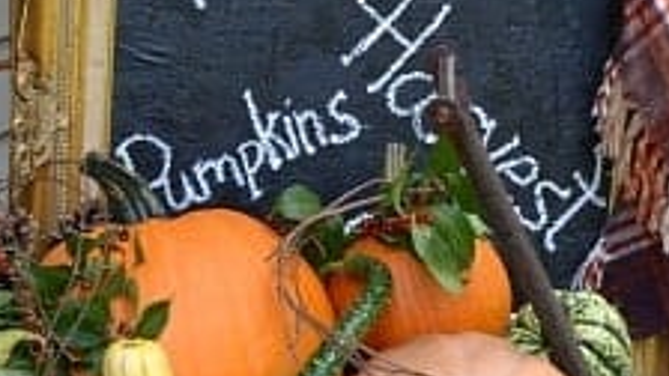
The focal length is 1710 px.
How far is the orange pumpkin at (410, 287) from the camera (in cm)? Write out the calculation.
Endpoints: (330, 299), (509, 277)
True size ≈ 23.1 cm
Size in the image = √((509 − 330)² + (299 − 277)²) = 180 px
Depth = focal length × true size ÷ size in the image = 1710 × 23.1 ÷ 180 = 219.4 cm
